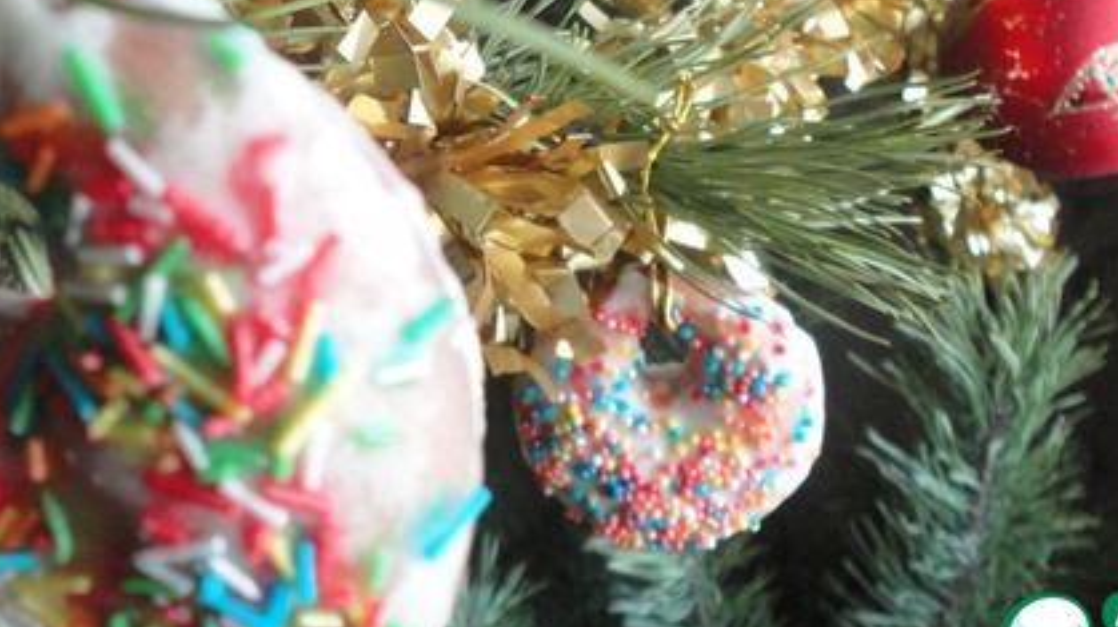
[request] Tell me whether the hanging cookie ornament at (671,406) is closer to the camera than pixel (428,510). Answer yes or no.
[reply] no
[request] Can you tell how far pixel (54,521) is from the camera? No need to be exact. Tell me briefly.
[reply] Estimated at 26 centimeters.
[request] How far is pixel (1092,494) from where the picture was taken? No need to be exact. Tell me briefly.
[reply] Estimated at 61 centimeters.
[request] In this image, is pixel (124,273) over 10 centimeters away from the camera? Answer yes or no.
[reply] yes
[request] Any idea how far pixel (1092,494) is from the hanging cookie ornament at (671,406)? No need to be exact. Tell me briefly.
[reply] They're about 25 centimeters apart.
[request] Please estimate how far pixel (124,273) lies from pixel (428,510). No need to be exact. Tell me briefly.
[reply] Estimated: 4 centimeters.
